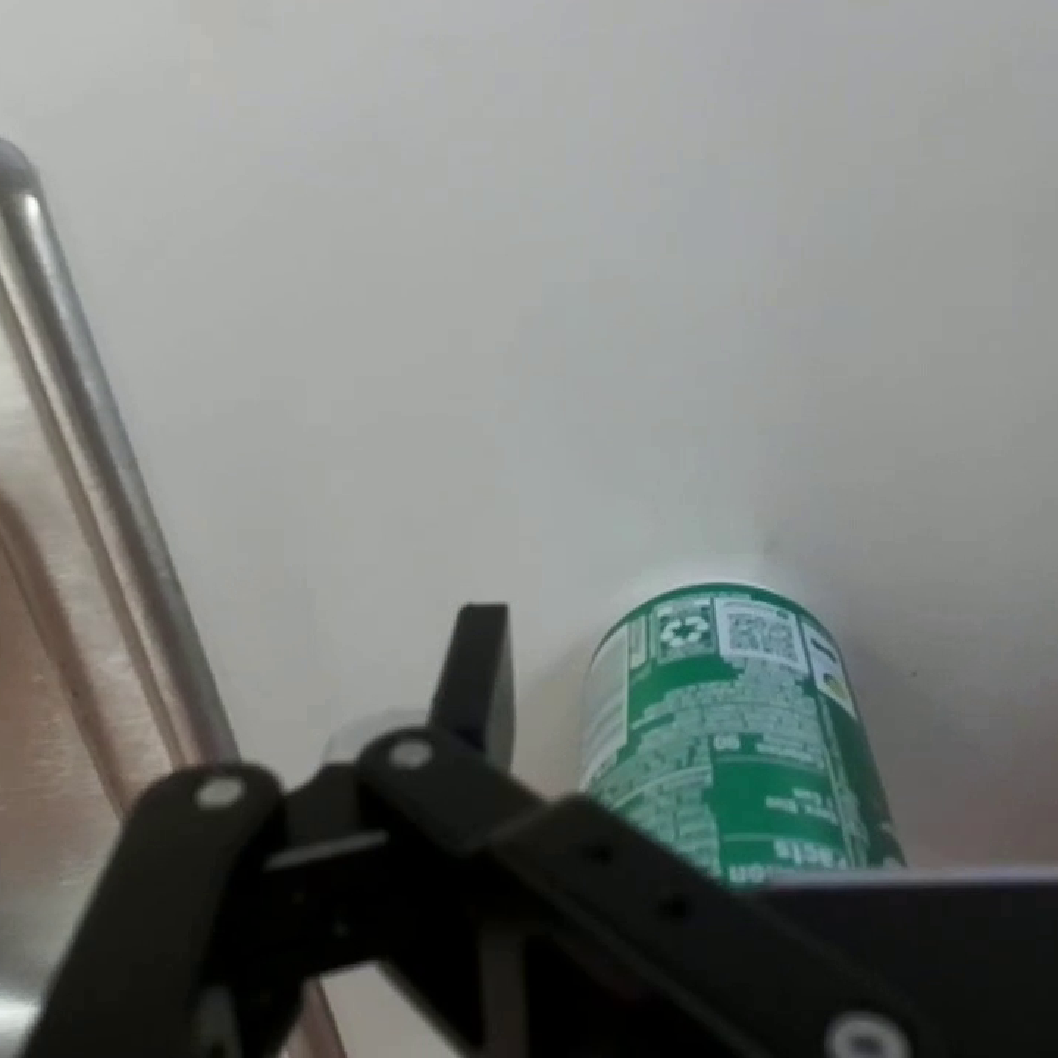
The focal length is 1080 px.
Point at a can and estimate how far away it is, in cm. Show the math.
Position in the image: (736, 720)
Edge pixels: (581, 747), (860, 718)
Size in the image = sqrt((860 - 581)**2 + (747 - 718)**2) = 281 px
Actual size ~ 5.2 cm
Depth = focal length * actual size / size in the image = 1080 * 5.2 / 281 = 20.0 cm
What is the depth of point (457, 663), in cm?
13.8
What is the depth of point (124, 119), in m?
0.189
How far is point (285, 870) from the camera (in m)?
0.109
